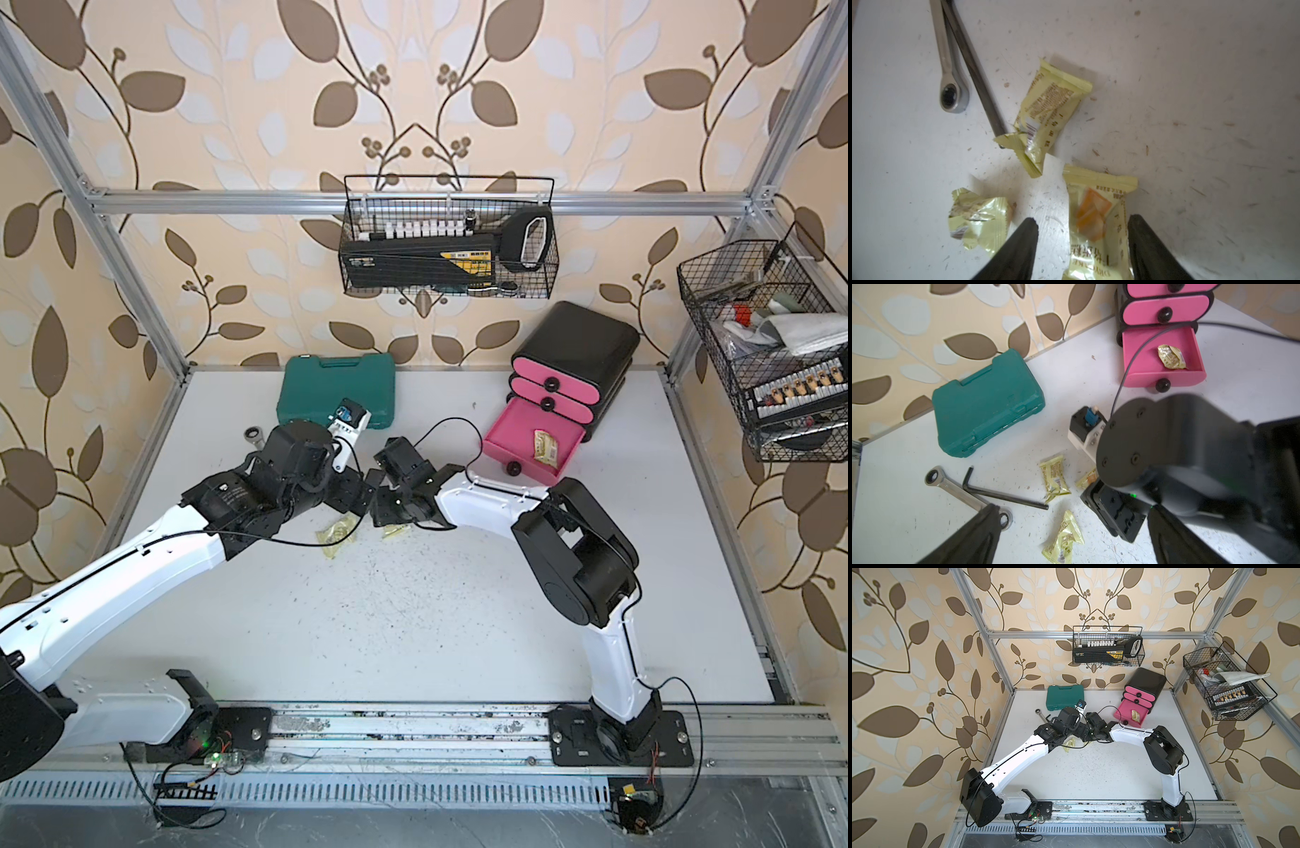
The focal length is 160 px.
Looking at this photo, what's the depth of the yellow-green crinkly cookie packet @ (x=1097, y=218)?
The camera is 3.9 inches from the yellow-green crinkly cookie packet @ (x=1097, y=218).
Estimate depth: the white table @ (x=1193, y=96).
Approximately 4.1 inches.
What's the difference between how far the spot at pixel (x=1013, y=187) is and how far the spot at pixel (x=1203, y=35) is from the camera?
That's about 1.7 inches.
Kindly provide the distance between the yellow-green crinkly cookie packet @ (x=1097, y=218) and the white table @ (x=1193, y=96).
Looks like 3.8 inches.
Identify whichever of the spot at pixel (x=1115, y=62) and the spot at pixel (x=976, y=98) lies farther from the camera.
The spot at pixel (x=976, y=98), it's more distant.
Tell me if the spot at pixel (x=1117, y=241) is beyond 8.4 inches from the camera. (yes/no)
No.
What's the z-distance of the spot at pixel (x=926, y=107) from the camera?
Roughly 7.4 inches from the viewpoint.
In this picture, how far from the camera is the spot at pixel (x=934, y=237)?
Looks like 6.9 inches.
